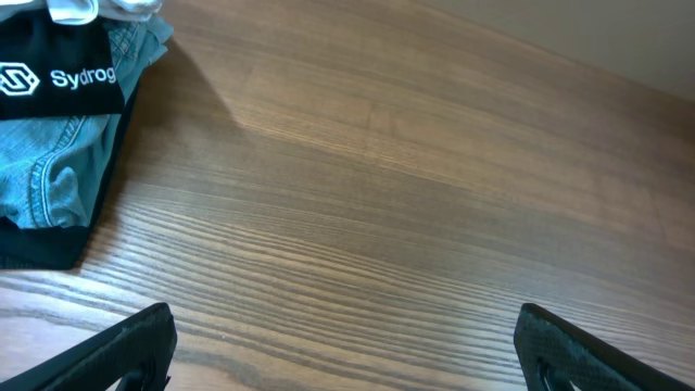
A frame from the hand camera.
Q: From what the wrist cam shows, up or down to be dead-on the white logo seen at [57, 79]?
A: Up
Q: How far is the light blue-grey garment seen at [46, 178] from where the fingertips are? No need to be exact.
A: 28 cm
Q: How far forward is the white logo seen at [57, 79], measured from the fingertips along where the gripper points? No need to be exact.
A: 21 cm
Q: How far to the left or right of where the gripper is pointing is the white logo seen at [57, 79]? No need to be exact.
A: Left: 22 cm
